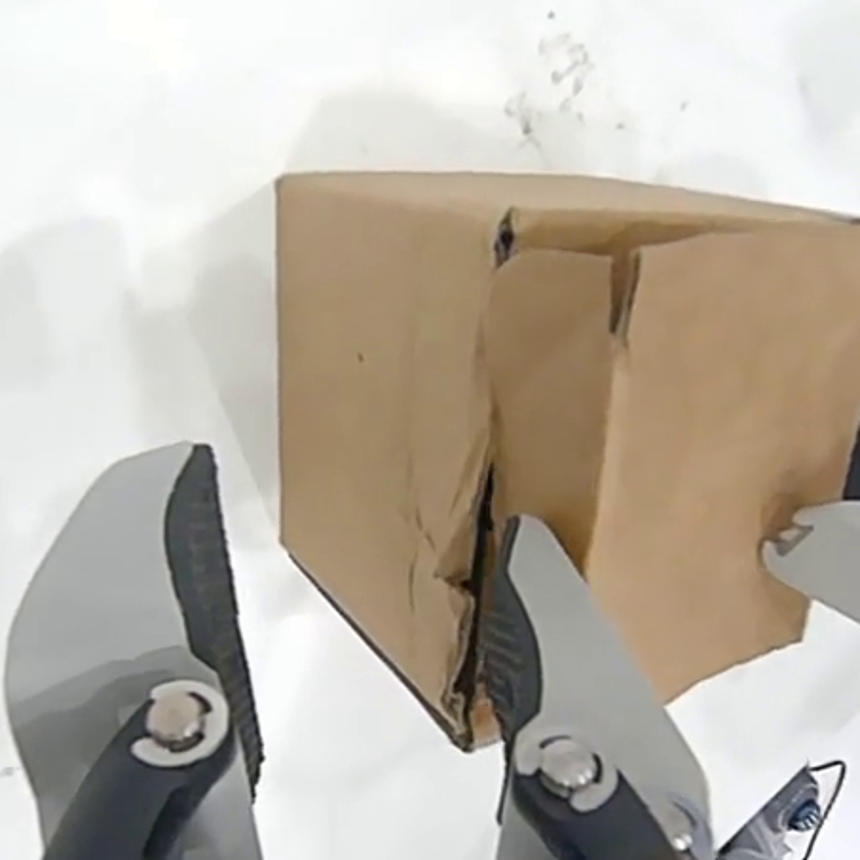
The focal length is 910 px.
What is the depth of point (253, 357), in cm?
19.0
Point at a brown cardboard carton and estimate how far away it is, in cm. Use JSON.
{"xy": [635, 367], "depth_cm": 12.0}
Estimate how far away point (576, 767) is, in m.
0.088
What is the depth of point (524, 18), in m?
0.183
